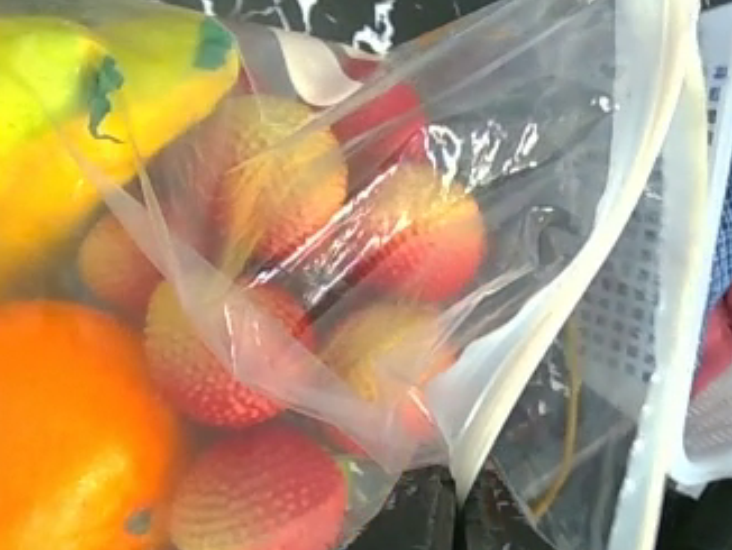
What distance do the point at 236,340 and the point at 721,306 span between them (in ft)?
1.248

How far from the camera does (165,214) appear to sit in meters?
0.212

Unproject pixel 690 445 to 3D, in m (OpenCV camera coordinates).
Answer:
(0.184, 0.097, 0.475)

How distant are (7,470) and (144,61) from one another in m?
0.101

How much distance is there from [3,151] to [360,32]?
0.210 metres

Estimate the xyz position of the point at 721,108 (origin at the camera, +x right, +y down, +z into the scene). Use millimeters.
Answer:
(165, -78, 396)

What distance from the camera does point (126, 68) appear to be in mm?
221

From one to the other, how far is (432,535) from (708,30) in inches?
15.21

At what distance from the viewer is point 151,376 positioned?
0.200 m

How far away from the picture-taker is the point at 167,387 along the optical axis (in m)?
0.199

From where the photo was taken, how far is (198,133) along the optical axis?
0.218m

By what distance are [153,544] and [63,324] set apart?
0.053 meters

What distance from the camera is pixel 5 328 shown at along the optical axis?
20.3 centimetres

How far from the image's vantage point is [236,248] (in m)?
0.206

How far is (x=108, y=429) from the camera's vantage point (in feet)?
0.631

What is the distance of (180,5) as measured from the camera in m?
0.332

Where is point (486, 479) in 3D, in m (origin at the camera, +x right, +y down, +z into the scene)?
(0.018, 0.030, 0.125)
